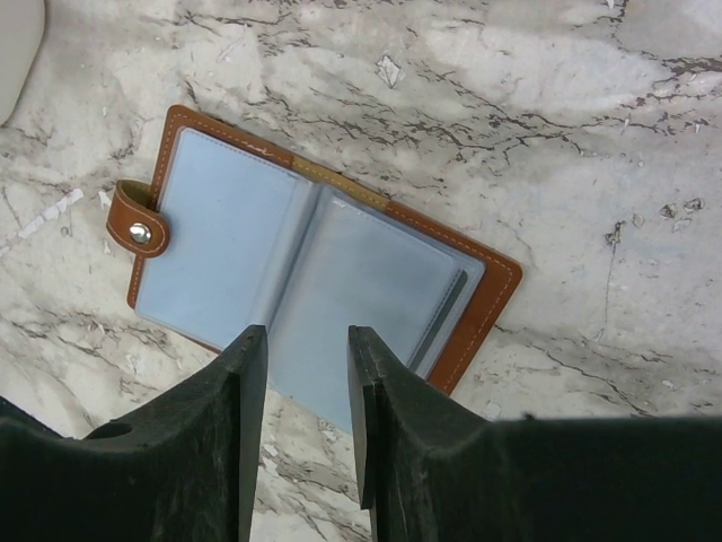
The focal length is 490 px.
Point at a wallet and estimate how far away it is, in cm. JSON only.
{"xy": [269, 243], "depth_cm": 20.8}
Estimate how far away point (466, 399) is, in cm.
20.6
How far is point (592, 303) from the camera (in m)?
0.177
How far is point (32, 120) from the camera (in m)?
0.257
